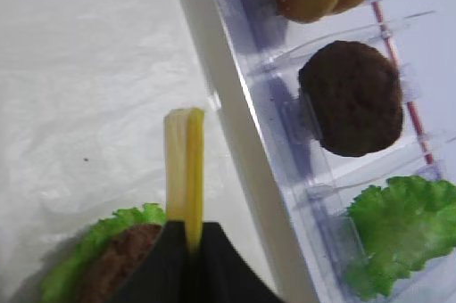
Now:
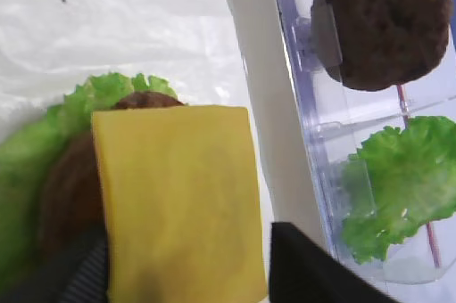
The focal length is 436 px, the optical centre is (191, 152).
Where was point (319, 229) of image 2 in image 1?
[310, 283]
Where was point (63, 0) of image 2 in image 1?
[86, 159]
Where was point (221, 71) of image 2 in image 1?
[214, 169]
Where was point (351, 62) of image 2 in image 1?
[332, 135]
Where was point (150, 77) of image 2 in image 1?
[145, 205]
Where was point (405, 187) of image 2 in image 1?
[393, 236]
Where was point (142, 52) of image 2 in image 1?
[145, 175]
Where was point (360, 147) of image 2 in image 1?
[353, 202]
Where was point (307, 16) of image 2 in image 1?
[295, 96]
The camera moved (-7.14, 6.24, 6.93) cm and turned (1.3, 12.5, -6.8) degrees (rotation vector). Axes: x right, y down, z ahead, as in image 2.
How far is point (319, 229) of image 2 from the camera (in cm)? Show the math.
Same point in image 1: (310, 283)
Lens distortion: small
Without the rotation = (310, 283) rotated by (-1.3, -12.5, 6.8) degrees = (196, 297)
Parallax in x = 196 - 319 = -123 px
Pixels from centre = 196 - 191 = 5 px
Depth = (focal length * move right - pixels from centre * move ahead) / parallax = (436 * (-7.14) - 5 * 6.93) / (-123) = (-3113.04 - 34.65) / (-123) = -3147.69 / (-123) = 25.6 cm
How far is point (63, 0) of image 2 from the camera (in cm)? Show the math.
Same point in image 1: (86, 159)
Lens distortion: small
Without the rotation = (86, 159) rotated by (-1.3, -12.5, 6.8) degrees = (-23, 150)
Parallax in y = 150 - 0 = 150 px
Pixels from centre = 150 - 152 = -2 px
Depth = (focal length * move down - pixels from centre * move ahead) / parallax = (436 * 6.24 - (-2) * 6.93) / 150 = (2720.64 - (-13.86)) / 150 = 2734.5 / 150 = 18.2 cm
